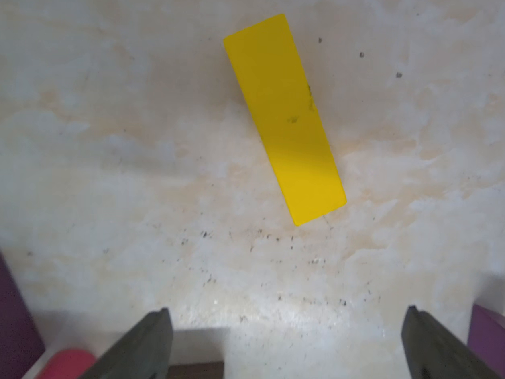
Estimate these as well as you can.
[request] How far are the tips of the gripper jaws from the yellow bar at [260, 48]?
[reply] 101 mm
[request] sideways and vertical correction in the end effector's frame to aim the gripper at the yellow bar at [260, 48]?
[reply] left by 8 mm; up by 78 mm
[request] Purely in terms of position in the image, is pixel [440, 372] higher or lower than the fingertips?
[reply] lower
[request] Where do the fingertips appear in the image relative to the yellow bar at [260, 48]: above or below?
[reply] below
